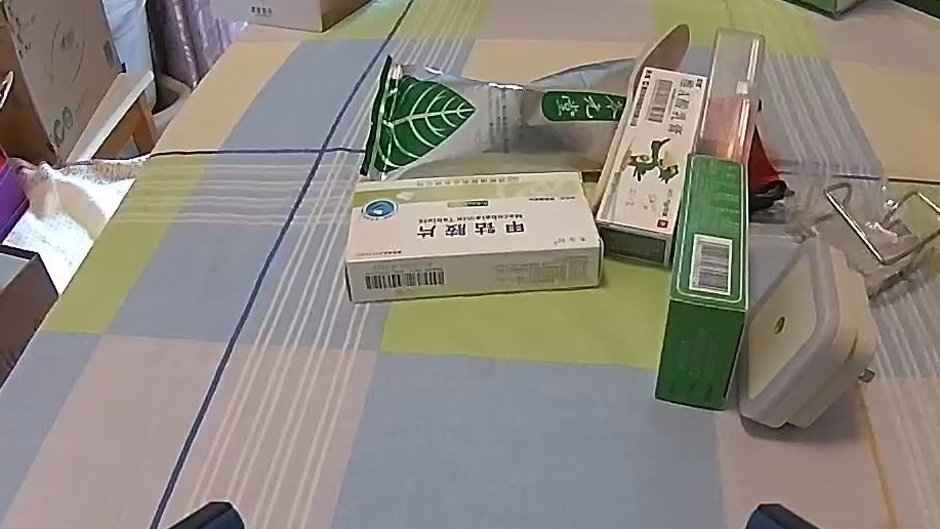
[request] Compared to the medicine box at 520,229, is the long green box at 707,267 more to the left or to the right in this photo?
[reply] right
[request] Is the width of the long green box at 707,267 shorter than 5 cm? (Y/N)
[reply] Y
